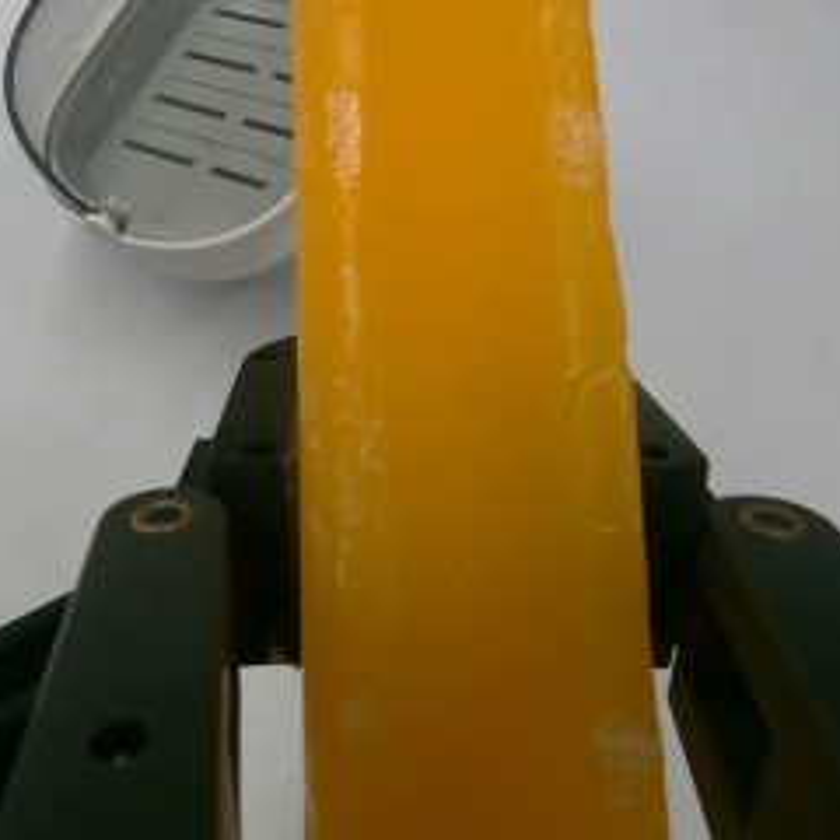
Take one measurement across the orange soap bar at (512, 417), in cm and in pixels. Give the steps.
Physical size ≈ 3.3 cm
Opposite edges: (300, 424), (633, 414)
Size in the image = √((633 − 300)² + (424 − 414)²) = 333 px
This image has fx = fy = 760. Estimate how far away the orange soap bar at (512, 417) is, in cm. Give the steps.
Depth = focal length × physical size ÷ size in the image = 760 × 3.3 ÷ 333 = 7.5 cm
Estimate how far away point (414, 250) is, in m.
0.077
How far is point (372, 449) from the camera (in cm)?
7.3
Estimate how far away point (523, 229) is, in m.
0.077
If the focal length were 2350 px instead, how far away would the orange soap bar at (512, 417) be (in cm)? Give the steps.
Depth = focal length × physical size ÷ size in the image = 2350 × 3.3 ÷ 333 = 23.3 cm
